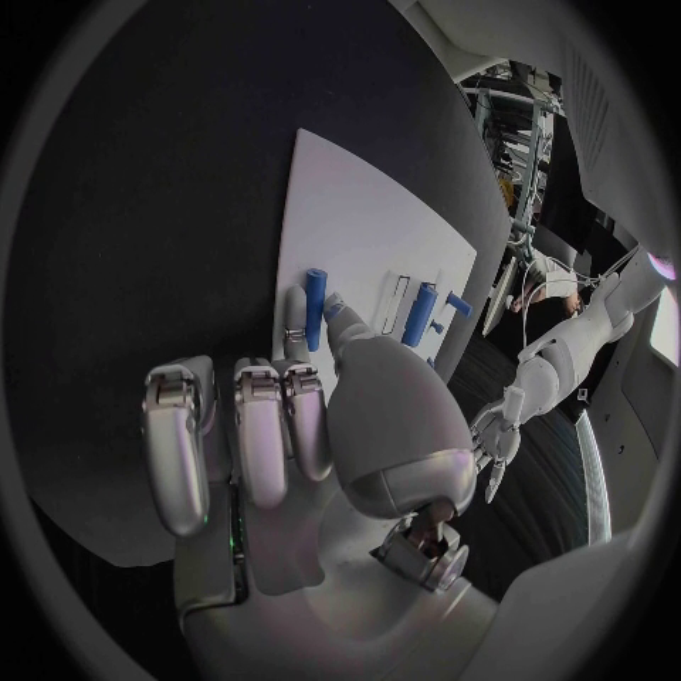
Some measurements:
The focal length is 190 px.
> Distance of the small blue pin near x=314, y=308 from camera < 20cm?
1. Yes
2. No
1. Yes
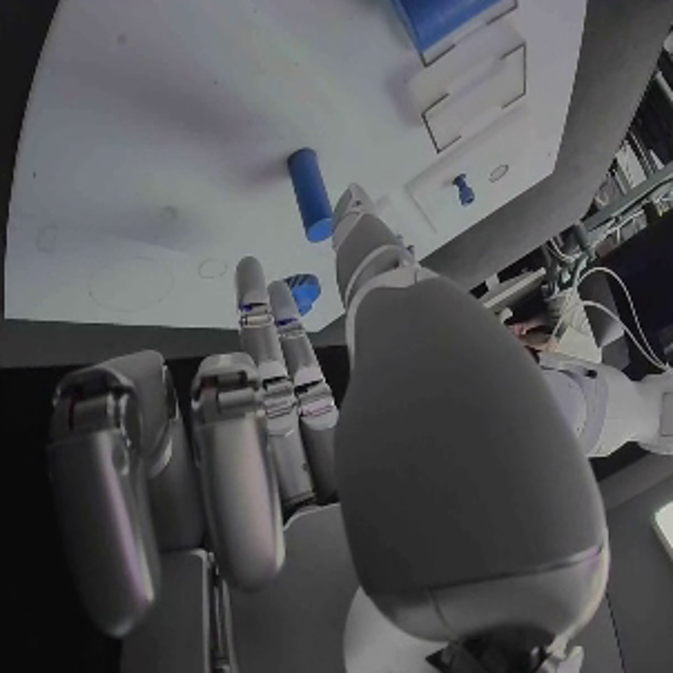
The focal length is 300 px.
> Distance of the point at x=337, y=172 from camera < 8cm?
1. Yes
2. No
2. No
